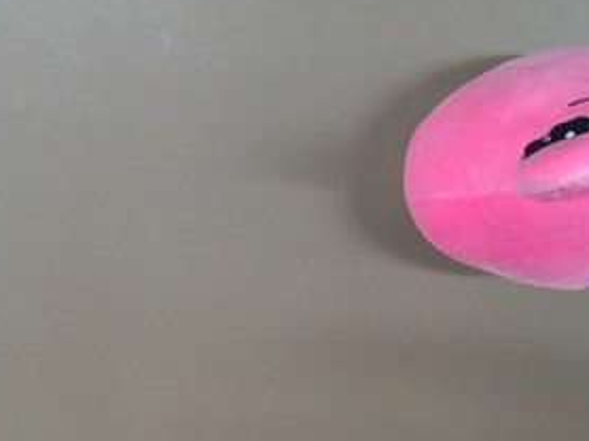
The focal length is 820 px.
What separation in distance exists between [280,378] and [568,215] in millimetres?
257

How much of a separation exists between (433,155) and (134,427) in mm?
314

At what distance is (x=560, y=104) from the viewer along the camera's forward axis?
0.455 m

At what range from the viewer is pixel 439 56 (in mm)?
577

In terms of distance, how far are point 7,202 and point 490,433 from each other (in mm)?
402

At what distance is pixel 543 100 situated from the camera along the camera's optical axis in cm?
46.1

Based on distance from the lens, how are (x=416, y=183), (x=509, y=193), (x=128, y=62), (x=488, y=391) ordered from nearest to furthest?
(x=509, y=193), (x=416, y=183), (x=128, y=62), (x=488, y=391)

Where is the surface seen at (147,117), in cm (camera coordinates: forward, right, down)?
(58.5, -10.5, -7.3)

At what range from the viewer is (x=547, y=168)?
421 millimetres

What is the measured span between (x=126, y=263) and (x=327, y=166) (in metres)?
0.164

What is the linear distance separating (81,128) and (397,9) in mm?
234

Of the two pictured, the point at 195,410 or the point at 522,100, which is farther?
the point at 195,410

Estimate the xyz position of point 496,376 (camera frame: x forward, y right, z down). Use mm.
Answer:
(617, 149, 116)

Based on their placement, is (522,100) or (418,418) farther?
(418,418)

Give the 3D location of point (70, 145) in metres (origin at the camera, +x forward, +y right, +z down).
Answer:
(0.588, -0.162, -0.054)

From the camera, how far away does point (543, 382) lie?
2.025ft

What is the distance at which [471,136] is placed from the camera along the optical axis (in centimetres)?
48.0

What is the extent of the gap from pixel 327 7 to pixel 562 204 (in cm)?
21.9

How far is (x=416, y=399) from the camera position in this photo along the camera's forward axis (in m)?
0.620

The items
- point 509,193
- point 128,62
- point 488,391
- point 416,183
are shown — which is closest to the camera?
point 509,193

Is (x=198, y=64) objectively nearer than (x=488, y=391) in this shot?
Yes

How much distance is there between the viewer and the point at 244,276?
23.79 inches

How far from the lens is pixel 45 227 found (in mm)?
598
